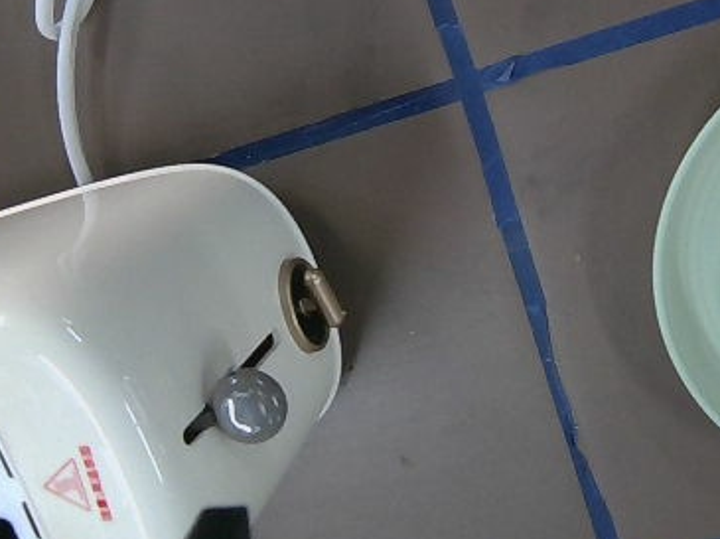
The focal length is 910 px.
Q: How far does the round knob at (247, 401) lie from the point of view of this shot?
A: About 28.2 cm.
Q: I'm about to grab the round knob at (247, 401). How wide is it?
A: About 2.3 cm.
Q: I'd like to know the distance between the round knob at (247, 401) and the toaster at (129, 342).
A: About 4.0 cm.
